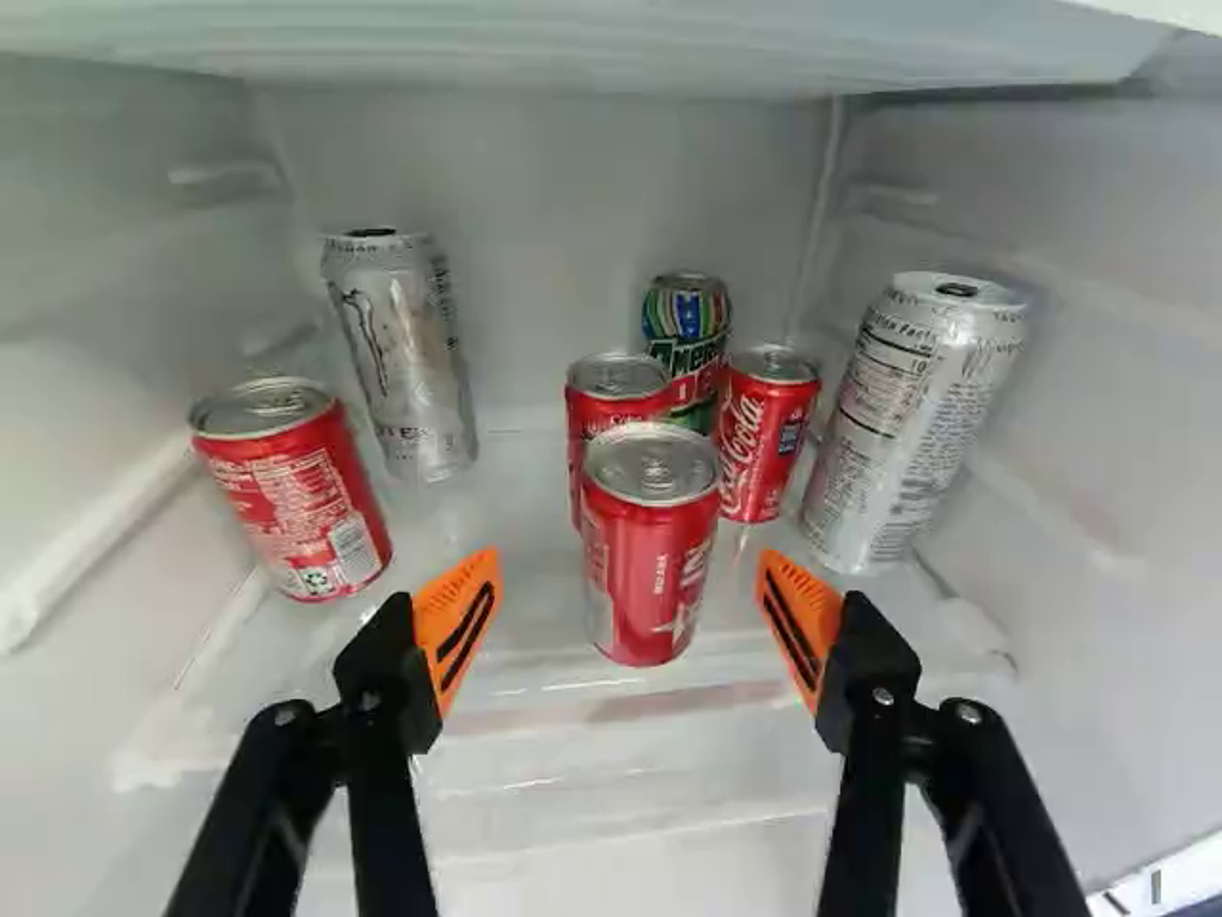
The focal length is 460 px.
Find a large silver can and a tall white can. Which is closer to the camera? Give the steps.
Large silver can: at (911, 428), depth ≈ 20.7 cm
Tall white can: at (405, 363), depth ≈ 26.5 cm
Compare the depths: 20.7 < 26.5
Closer: large silver can
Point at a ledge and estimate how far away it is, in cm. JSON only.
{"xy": [631, 29], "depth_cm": 10.4}
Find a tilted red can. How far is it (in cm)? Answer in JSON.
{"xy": [298, 503], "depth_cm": 20.1}
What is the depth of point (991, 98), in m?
0.21
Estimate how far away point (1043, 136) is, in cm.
19.0
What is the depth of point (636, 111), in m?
0.30
